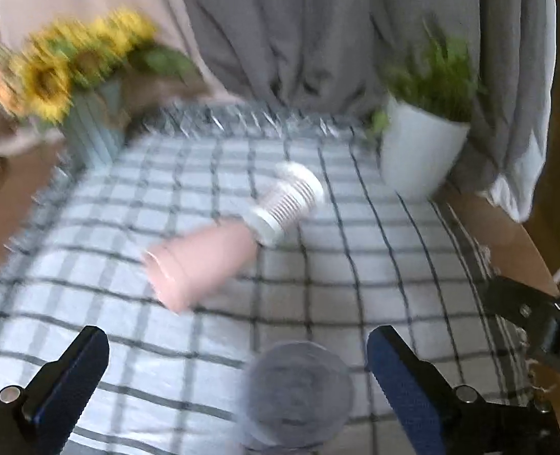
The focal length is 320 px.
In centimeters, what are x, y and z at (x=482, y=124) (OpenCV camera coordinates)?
(37.0, -18.5, 46.0)

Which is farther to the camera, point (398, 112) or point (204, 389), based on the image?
point (398, 112)

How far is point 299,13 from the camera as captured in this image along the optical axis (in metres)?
0.452

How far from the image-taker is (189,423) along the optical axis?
0.746ft

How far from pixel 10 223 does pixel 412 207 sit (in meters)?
0.663

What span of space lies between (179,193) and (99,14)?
1.272ft

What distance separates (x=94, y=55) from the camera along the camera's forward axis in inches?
12.71

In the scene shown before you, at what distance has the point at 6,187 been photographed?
0.442 meters

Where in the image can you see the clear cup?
[295, 396]

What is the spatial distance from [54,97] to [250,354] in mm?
404

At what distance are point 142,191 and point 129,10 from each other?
32.9cm

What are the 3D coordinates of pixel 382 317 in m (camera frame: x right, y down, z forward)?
(0.117, 0.098, 0.330)

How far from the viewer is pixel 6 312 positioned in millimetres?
264

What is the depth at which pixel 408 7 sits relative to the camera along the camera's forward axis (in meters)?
0.412

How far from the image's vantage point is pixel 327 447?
0.224 meters

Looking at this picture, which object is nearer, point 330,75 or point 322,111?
point 330,75

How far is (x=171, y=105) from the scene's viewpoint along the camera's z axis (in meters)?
0.571

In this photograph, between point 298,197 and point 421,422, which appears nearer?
point 421,422
